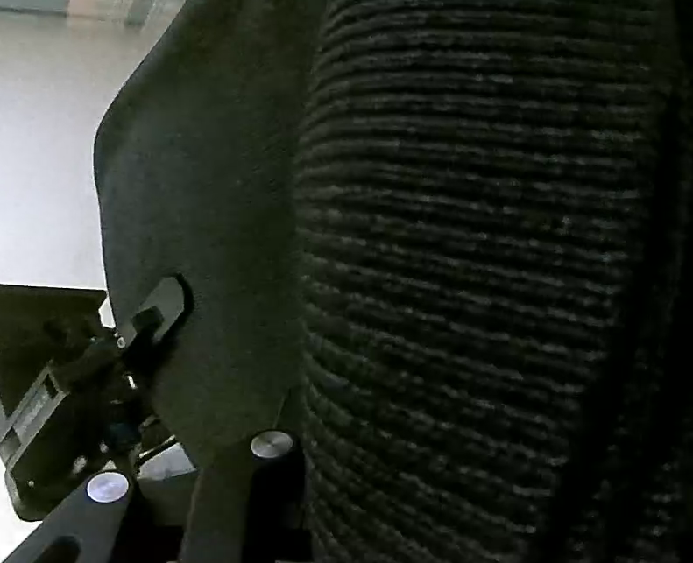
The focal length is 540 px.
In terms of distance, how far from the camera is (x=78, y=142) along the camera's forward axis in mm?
1658

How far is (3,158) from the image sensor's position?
1504 millimetres

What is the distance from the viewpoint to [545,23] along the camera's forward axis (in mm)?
63

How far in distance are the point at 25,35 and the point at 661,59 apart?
2057mm

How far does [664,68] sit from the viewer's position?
0.057 metres

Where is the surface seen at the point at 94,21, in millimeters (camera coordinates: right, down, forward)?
(-890, -847, 1538)

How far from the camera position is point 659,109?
0.058 metres

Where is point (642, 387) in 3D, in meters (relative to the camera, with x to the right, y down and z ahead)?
(0.037, 0.015, 0.061)

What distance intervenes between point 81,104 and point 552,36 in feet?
6.423

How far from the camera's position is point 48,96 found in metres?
1.598

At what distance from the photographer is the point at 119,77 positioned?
174.1 cm

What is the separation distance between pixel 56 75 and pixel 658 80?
201.1 centimetres

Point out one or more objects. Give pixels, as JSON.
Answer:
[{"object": "garment", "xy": [494, 190]}]

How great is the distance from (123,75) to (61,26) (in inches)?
12.20

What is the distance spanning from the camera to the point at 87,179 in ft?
5.481
